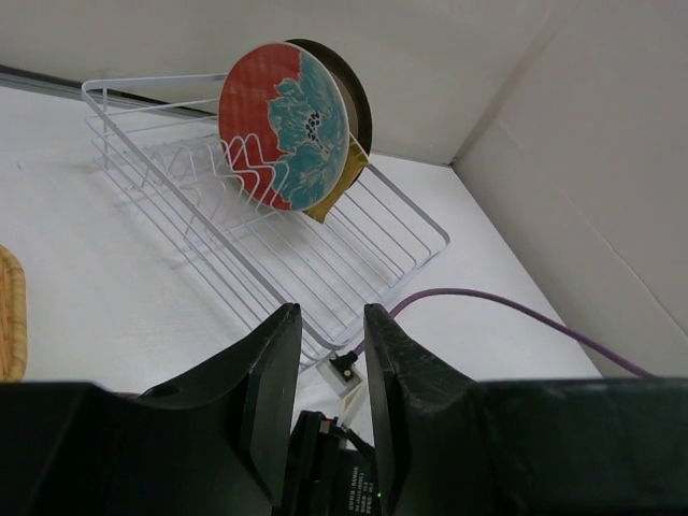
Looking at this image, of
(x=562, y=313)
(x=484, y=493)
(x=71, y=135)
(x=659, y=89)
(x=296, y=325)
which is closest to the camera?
(x=484, y=493)

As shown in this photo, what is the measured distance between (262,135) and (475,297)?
446 millimetres

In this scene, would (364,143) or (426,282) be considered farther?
(426,282)

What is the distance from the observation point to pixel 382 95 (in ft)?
2.823

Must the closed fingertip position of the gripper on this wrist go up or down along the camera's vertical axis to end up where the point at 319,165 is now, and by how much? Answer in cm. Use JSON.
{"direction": "up", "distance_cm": 14.4}

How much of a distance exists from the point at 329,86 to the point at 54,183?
0.337 metres

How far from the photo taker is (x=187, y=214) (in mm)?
544

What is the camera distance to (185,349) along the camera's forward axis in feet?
1.407

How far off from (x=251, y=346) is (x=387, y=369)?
3.4cm

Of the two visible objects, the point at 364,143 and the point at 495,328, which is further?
the point at 495,328

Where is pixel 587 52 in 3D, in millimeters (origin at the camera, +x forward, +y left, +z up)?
(820, -474, 417)

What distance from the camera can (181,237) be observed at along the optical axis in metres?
0.514

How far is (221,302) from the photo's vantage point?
485mm

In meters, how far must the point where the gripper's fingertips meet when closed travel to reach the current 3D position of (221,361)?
0.062

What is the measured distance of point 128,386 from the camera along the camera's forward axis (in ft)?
1.250

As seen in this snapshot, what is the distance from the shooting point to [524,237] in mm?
956

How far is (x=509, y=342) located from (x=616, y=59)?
0.569 m

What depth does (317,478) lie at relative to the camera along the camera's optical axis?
30.8 cm

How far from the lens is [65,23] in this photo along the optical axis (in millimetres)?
558

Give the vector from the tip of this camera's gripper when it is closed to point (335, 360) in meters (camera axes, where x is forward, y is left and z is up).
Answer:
(0.230, 0.004, -0.071)

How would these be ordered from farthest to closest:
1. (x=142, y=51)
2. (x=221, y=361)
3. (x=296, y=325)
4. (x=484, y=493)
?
(x=142, y=51), (x=296, y=325), (x=221, y=361), (x=484, y=493)

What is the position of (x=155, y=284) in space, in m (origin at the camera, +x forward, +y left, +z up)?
(0.457, 0.210, -0.022)

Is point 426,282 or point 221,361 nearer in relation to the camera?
point 221,361

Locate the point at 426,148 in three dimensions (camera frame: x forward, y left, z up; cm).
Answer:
(104.5, -19.7, 28.6)

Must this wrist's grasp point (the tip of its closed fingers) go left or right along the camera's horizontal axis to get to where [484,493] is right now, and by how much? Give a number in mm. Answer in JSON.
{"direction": "right", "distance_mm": 16}

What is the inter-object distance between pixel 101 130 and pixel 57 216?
168mm

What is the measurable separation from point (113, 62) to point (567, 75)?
2.754 feet
